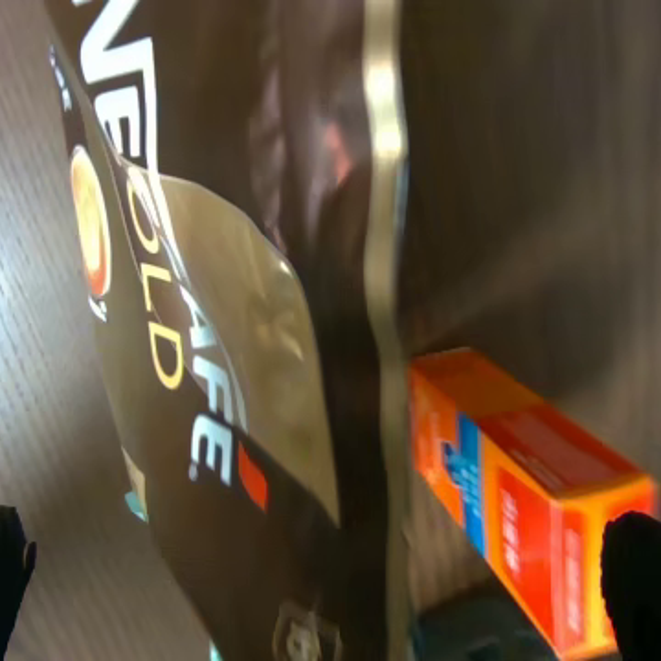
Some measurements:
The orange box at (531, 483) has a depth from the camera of 8.3 in.
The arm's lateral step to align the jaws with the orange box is 3.1 in right.
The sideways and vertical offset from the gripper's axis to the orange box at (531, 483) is 3.1 in right and 2.7 in down.
